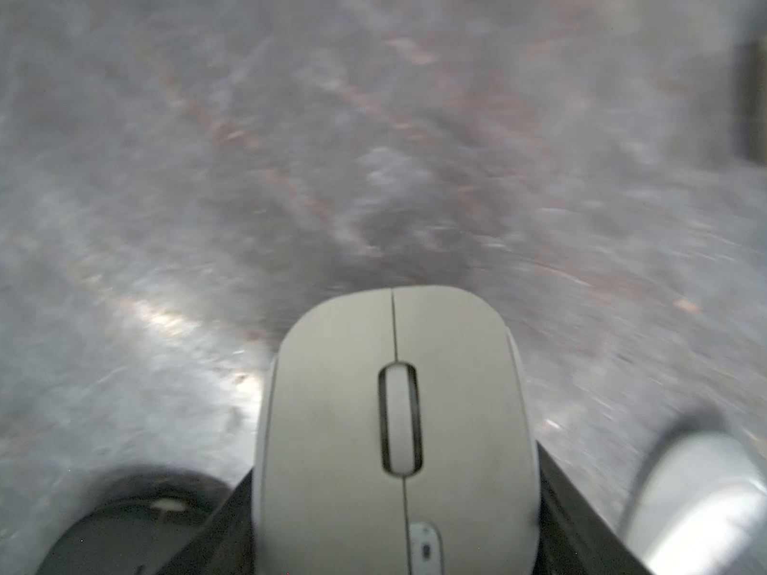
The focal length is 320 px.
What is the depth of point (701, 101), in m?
0.141
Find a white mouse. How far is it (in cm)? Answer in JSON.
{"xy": [340, 480], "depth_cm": 6.1}
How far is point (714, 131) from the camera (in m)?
0.146
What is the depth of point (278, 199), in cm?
11.0
